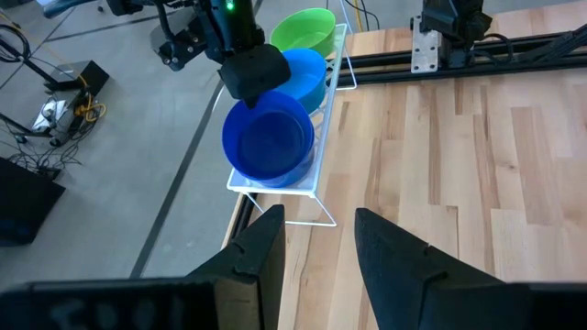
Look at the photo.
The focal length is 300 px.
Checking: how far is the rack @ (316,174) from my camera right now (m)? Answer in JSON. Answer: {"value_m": 0.394}
